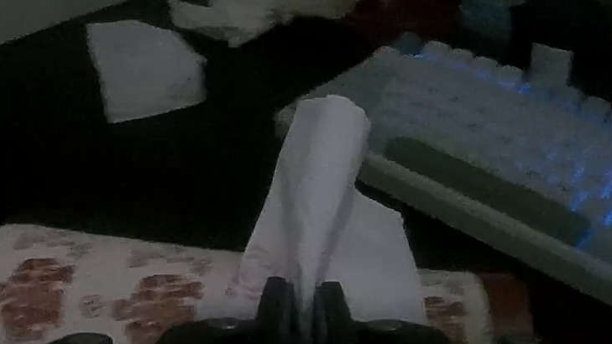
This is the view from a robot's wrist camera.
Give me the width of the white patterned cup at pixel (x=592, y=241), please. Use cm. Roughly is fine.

I can't answer that: there isn't a white patterned cup in the photo.

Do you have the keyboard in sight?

Yep

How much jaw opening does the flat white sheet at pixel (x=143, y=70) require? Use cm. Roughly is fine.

8 cm

